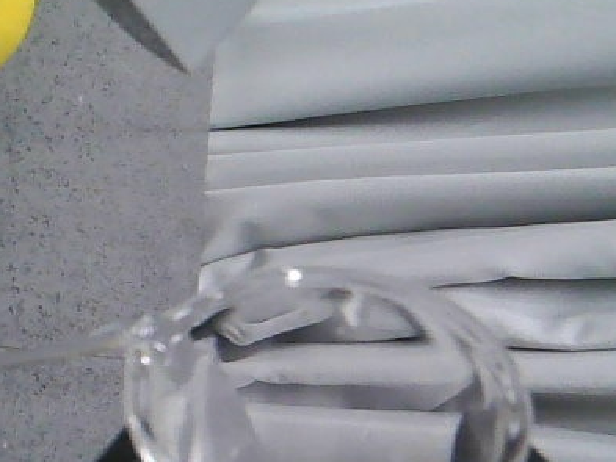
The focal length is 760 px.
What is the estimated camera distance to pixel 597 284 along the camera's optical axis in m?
0.567

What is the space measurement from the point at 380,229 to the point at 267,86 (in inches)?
6.23

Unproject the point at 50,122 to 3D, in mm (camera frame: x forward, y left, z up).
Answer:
(444, 146, 61)

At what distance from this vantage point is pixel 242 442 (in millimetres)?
97

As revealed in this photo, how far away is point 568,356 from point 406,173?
0.184 m

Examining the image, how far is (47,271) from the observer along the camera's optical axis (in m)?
0.439

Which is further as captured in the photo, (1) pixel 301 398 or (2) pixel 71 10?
(2) pixel 71 10

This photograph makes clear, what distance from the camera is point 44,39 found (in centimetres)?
44.0

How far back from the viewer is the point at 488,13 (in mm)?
616

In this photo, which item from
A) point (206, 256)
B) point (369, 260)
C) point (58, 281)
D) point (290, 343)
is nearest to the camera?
point (290, 343)

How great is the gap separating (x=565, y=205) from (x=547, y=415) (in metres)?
0.157

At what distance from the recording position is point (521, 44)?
60.5cm

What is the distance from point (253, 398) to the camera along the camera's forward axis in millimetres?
101

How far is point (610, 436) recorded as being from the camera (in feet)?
1.795

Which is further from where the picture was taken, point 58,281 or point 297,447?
point 58,281

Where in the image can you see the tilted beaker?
(320, 434)

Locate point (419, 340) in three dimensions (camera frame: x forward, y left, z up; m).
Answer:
(0.110, -0.016, -0.016)

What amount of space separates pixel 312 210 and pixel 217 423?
532mm
